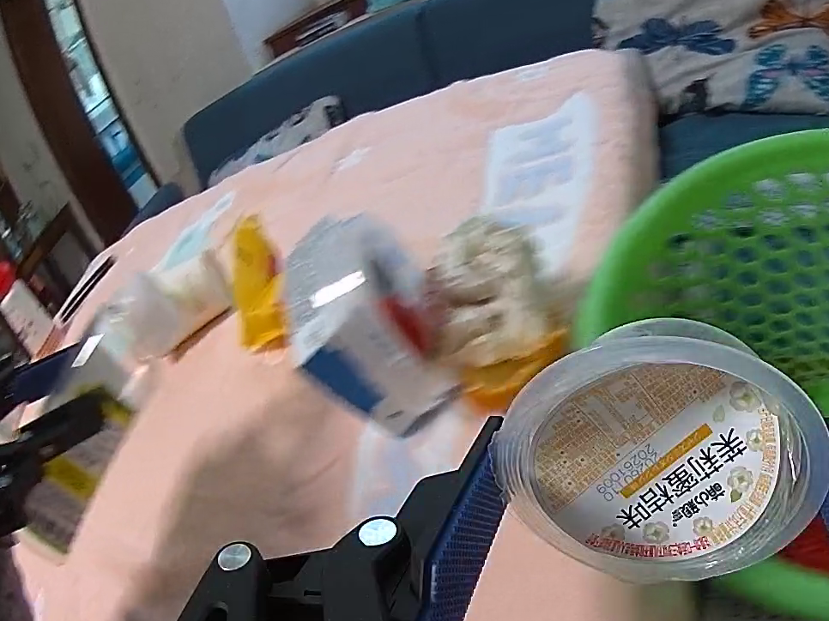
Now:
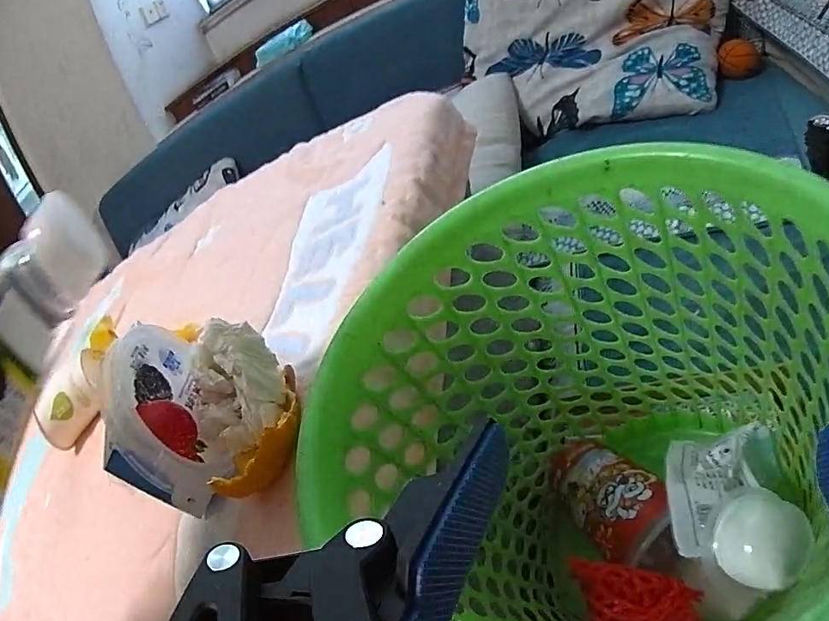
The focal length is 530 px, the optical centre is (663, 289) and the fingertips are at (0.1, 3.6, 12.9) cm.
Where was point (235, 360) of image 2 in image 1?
[515, 260]
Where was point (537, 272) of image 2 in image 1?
[771, 229]
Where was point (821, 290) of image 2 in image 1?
out of view
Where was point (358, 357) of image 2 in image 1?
[630, 277]
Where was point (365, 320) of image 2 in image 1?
[637, 243]
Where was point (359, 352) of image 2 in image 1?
[631, 273]
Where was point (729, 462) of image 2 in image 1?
out of view
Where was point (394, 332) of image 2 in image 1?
[655, 262]
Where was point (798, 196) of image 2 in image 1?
out of view
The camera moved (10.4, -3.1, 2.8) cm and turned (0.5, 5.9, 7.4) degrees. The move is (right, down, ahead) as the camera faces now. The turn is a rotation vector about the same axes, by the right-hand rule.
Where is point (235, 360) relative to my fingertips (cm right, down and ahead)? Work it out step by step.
In image 1: (515, 260)
Lens distortion: too large to triangulate
Estimated depth ≈ 17.5 cm
Right of the camera ≈ -18.8 cm
Down from the camera ≈ 3.1 cm
From the fingertips = (right, down, depth) - fingertips = (-18.8, 3.1, 17.5) - (0.1, 3.6, 12.9) = (-18.9, -0.5, 4.6) cm
Between the fingers? no
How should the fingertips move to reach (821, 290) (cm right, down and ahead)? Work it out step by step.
In image 1: out of view, so can't triangulate
Estimated depth ≈ 24.9 cm
Right of the camera ≈ 7.7 cm
Down from the camera ≈ 0.0 cm
From the fingertips = (right, down, depth) - fingertips = (7.7, 0.0, 24.9) - (0.1, 3.6, 12.9) = (7.6, -3.6, 12.0) cm
Between the fingers? no
